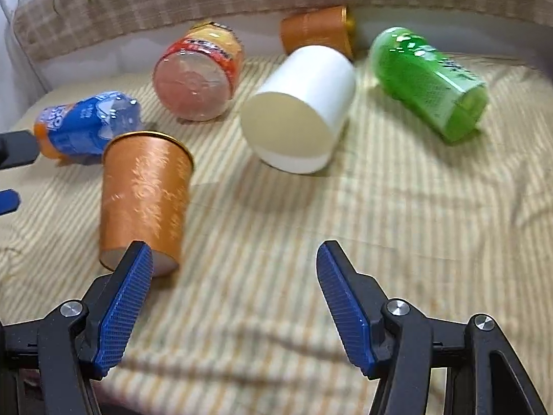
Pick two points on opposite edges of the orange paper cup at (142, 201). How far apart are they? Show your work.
Real size: about 5.7 cm
Opposite edges: (101, 196), (186, 208)
Size in pixels = sqrt((186 - 101)^2 + (208 - 196)^2) = 86 px
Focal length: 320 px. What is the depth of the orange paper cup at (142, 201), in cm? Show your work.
Depth = focal length * real size / size in pixels = 320 * 5.7 / 86 = 21.2 cm
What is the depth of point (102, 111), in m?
0.284
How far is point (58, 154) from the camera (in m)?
0.327
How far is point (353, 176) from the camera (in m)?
0.233
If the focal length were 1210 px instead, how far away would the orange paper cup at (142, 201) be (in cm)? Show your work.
Depth = focal length * real size / size in pixels = 1210 * 5.7 / 86 = 80.2 cm
